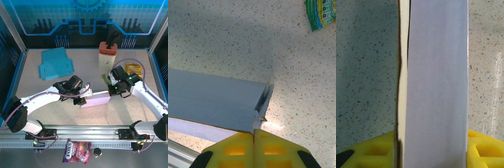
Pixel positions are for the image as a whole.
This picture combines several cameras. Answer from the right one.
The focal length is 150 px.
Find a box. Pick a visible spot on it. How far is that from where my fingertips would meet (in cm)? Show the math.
Where the fingertips would meet: at (433, 135), depth ≈ 9.3 cm
Box: at (437, 85), depth ≈ 6.4 cm
Forward = object depth − fingertip depth = 6.4 − 9.3 = -2.9 cm
Right of the fingertips ≈ 0.1 cm
Down from the fingertips ≈ -3.2 cm
Total distance = √(forward² + right² + down²) = √((-2.9)² + 0.1² + (-3.2)²) = 4.3 cm
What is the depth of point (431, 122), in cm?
6.1
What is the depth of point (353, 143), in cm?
18.9
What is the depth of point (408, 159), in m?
0.06
